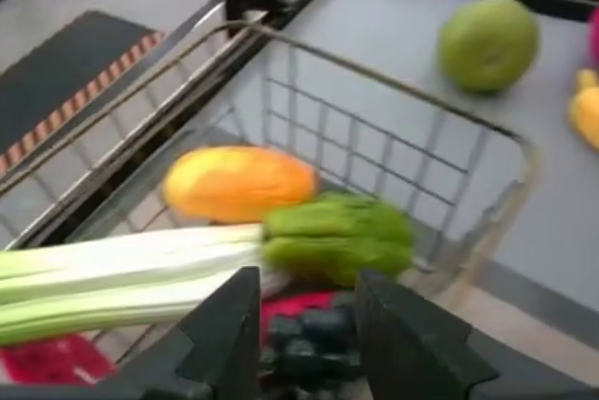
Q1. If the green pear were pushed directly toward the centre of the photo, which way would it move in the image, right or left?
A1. left

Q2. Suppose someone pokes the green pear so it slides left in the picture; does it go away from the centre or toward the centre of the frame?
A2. toward the centre

